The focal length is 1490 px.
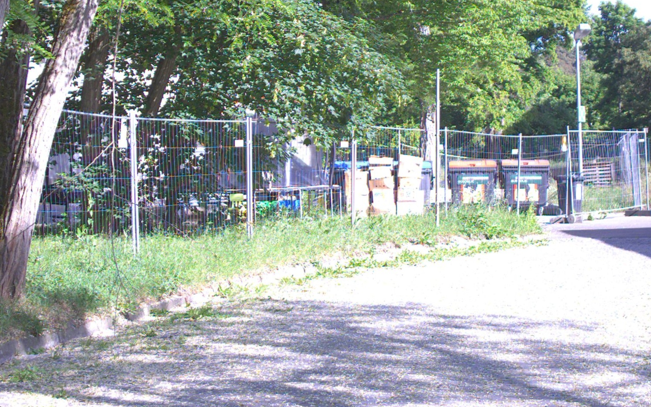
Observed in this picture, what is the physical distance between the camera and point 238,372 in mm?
10488

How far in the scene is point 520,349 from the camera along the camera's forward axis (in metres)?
11.6

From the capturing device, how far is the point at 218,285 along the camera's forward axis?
16.8m

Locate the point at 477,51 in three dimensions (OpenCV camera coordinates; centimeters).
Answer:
(433, -430, 4266)

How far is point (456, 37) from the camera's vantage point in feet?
129

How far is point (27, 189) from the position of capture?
1261 centimetres

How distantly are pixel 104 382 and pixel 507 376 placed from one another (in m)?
2.75

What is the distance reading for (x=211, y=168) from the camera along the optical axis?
2290 centimetres

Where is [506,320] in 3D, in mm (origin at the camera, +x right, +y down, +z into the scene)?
(1631, 1045, 13498)

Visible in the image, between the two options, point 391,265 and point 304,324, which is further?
point 391,265

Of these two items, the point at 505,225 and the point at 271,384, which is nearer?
the point at 271,384

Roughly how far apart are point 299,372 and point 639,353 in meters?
2.77

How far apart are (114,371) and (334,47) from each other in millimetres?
11770

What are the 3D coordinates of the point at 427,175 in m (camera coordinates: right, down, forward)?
(2.62, -0.71, 38.15)

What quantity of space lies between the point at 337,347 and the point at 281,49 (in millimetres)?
10483

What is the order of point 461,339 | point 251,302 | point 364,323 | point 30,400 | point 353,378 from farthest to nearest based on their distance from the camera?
point 251,302 → point 364,323 → point 461,339 → point 353,378 → point 30,400

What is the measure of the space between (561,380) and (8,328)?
432cm

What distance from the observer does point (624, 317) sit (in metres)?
13.8

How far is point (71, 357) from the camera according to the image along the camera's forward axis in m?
11.4

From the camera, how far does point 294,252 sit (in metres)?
19.5

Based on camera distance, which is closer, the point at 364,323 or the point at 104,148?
the point at 364,323

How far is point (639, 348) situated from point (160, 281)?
552cm

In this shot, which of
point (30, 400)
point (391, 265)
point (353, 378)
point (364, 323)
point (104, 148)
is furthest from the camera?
point (104, 148)
